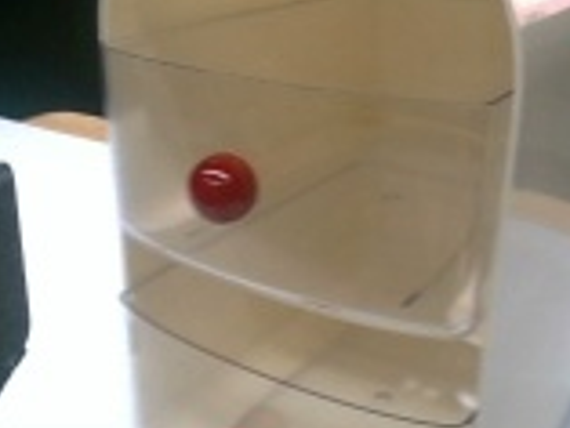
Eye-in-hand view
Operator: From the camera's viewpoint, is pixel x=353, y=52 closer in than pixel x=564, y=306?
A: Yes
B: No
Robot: B: No
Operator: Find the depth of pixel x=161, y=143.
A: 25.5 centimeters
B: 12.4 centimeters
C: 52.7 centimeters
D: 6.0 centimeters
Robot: A: 25.5 centimeters
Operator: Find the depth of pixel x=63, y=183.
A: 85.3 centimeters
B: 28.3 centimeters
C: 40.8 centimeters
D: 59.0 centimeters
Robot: D: 59.0 centimeters
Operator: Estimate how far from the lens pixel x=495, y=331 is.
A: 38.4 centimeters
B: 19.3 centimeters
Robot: B: 19.3 centimeters
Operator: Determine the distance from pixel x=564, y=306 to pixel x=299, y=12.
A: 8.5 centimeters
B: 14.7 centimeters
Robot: B: 14.7 centimeters
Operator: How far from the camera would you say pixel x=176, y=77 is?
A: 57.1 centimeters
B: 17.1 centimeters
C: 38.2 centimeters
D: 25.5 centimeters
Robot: D: 25.5 centimeters
